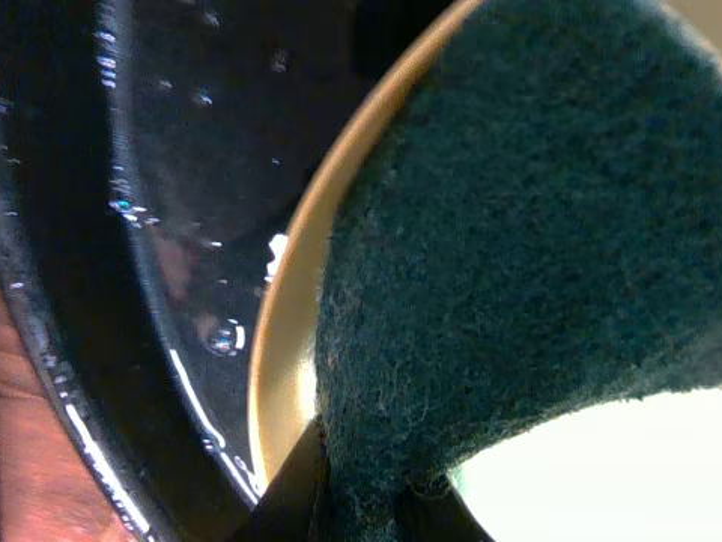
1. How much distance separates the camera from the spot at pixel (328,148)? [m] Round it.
The spot at pixel (328,148) sits about 0.09 metres away.
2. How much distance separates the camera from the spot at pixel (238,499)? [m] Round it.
The spot at pixel (238,499) sits about 0.12 metres away.
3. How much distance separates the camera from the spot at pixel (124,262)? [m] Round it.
The spot at pixel (124,262) sits about 0.10 metres away.
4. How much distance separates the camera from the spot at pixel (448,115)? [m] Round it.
The spot at pixel (448,115) sits about 0.09 metres away.
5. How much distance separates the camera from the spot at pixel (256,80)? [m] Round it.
The spot at pixel (256,80) sits about 0.09 metres away.
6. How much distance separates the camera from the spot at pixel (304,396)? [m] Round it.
The spot at pixel (304,396) sits about 0.10 metres away.
